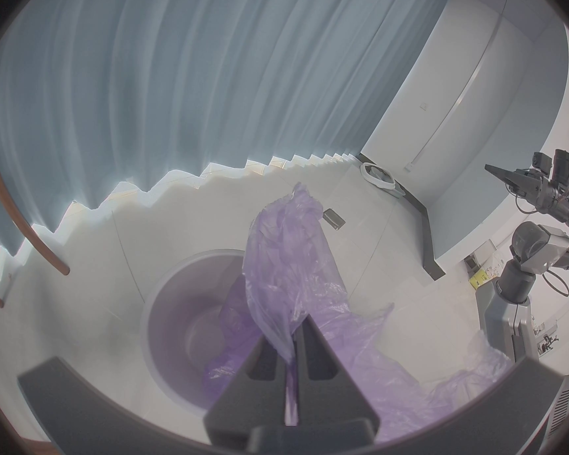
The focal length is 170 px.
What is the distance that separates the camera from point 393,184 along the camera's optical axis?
4.844ft

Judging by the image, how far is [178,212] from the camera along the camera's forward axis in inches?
21.62

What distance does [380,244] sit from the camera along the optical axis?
897mm

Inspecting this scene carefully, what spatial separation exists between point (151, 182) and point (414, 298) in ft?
4.213

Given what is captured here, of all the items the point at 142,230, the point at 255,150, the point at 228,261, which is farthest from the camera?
the point at 255,150

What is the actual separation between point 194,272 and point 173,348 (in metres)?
0.136

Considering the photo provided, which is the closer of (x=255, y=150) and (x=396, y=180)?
(x=255, y=150)

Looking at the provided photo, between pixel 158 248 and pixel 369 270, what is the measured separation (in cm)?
82.6

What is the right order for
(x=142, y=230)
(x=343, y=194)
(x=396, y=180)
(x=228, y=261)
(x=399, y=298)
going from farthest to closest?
1. (x=396, y=180)
2. (x=343, y=194)
3. (x=399, y=298)
4. (x=142, y=230)
5. (x=228, y=261)

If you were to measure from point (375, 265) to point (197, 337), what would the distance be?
30.54 inches

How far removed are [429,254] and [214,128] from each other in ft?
4.841

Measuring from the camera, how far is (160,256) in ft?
1.402

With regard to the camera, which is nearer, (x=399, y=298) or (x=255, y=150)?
(x=399, y=298)

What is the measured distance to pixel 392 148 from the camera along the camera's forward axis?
1.670 m

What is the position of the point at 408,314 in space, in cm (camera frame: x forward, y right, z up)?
(62.5, 57.1, -40.6)

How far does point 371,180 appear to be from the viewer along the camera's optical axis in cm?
152.7

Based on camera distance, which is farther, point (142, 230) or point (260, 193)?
point (260, 193)

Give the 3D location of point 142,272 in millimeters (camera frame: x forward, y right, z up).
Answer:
(377, -389, -123)

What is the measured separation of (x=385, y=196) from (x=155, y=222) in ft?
5.703

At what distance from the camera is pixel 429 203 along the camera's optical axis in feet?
5.359

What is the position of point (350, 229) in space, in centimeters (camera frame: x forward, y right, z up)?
(87.3, 35.2, -1.4)

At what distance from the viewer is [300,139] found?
38.61 inches

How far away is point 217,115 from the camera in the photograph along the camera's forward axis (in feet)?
1.845
